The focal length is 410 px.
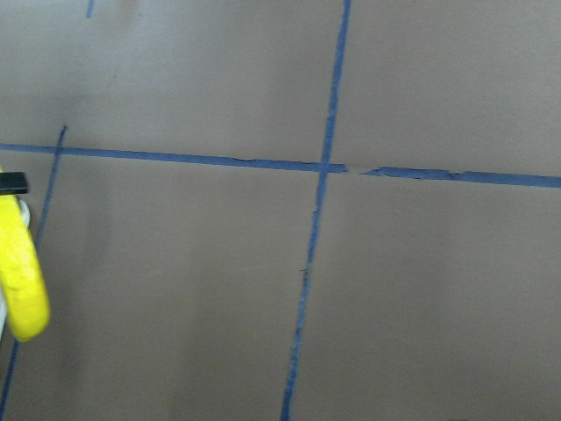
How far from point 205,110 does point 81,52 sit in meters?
0.206

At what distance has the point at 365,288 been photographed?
39.3cm

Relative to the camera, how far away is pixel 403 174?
1.300 ft

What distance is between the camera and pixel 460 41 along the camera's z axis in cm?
39.9

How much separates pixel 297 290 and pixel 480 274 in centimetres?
17.1

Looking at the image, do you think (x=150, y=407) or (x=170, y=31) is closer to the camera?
(x=150, y=407)

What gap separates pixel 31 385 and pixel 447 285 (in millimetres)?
485

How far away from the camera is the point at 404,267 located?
1.265 feet

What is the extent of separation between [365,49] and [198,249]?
27.8cm

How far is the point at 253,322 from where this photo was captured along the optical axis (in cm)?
41.8

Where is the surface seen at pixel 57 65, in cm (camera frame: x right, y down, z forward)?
(-29.7, -19.1, 53.6)

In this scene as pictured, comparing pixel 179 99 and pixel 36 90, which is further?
pixel 36 90

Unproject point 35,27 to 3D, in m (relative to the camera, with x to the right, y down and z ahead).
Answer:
(-0.340, -0.250, 0.556)

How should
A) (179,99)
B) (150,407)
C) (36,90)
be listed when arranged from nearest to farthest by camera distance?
(150,407) → (179,99) → (36,90)

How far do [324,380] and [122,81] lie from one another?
1.373 ft

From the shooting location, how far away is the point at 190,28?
486mm

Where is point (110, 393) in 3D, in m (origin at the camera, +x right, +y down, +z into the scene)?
(-0.191, 0.206, 0.452)

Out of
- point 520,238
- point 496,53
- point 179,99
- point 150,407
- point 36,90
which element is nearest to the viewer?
point 520,238

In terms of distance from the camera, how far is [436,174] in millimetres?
388

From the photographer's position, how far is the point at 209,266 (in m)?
0.440

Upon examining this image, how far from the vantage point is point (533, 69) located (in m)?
0.377

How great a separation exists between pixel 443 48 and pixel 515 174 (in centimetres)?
14.1

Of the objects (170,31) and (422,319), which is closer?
(422,319)
